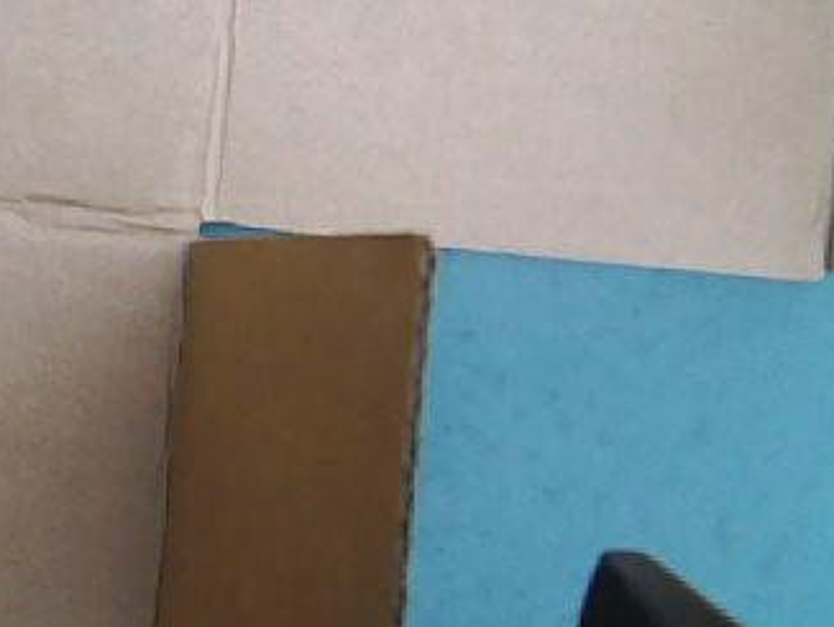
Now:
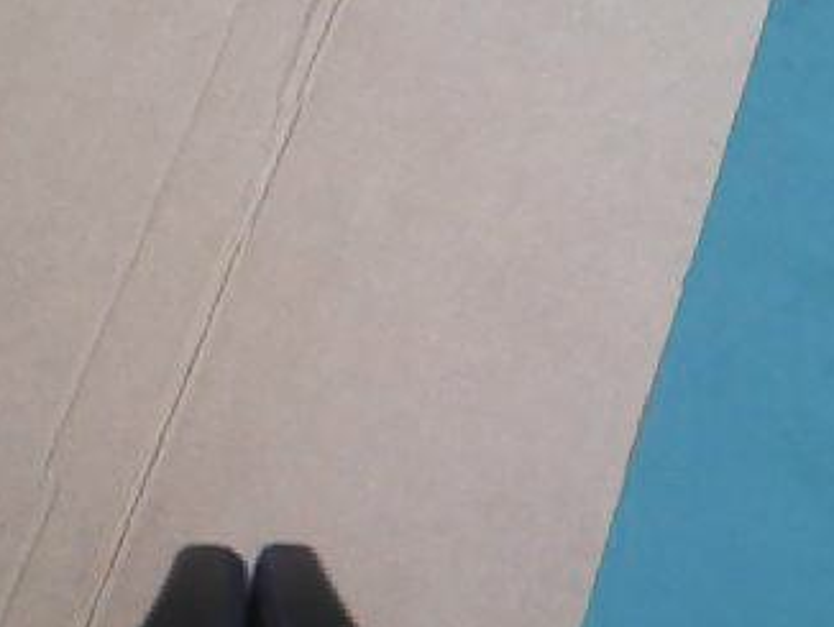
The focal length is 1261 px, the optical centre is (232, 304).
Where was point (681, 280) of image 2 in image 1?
out of view
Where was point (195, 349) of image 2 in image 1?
out of view
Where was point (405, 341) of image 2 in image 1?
out of view
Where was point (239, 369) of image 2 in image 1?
out of view
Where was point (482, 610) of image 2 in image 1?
out of view
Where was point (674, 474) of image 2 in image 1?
out of view
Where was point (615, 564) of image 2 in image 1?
out of view
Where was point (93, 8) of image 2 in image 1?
out of view
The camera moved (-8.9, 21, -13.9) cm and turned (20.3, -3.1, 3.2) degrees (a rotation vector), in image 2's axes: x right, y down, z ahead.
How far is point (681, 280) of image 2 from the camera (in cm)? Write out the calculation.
In image 1: out of view, so can't triangulate
Estimated depth ~ 29.2 cm
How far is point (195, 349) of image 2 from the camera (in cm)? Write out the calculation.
In image 1: out of view, so can't triangulate
Estimated depth ~ 28.0 cm
